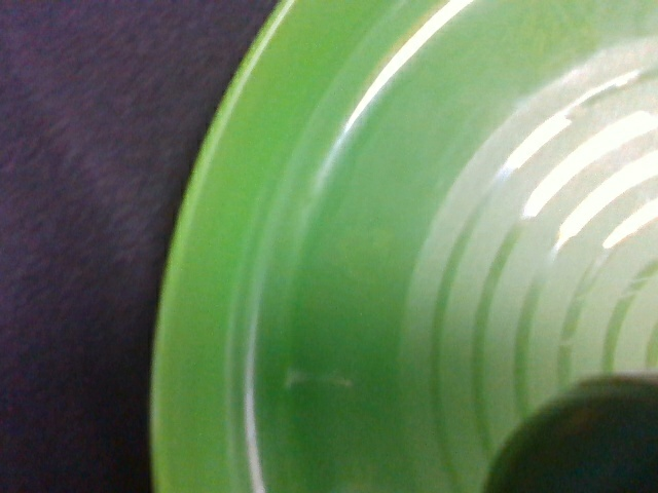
depth of the spot at pixel <400, 451>
Answer: 10.6 cm.
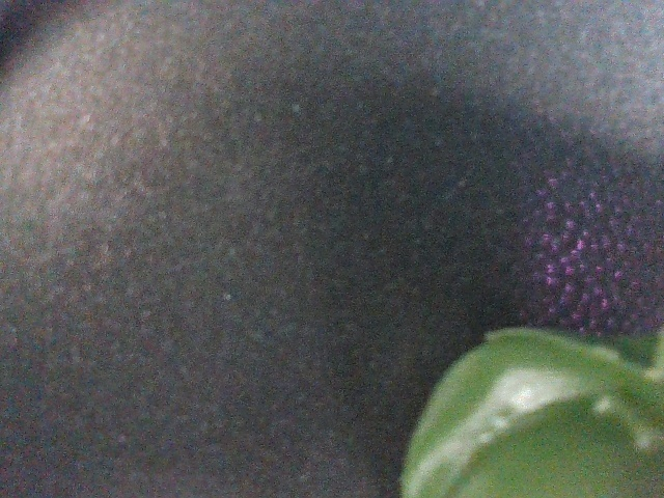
depth of the spot at pixel <274, 368>
Answer: 7.6 cm.
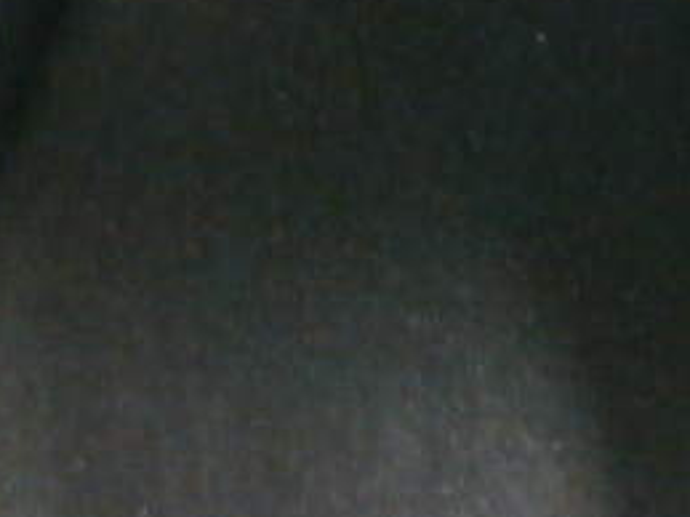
depth of the spot at pixel <656, 38>
Answer: 13.7 cm.
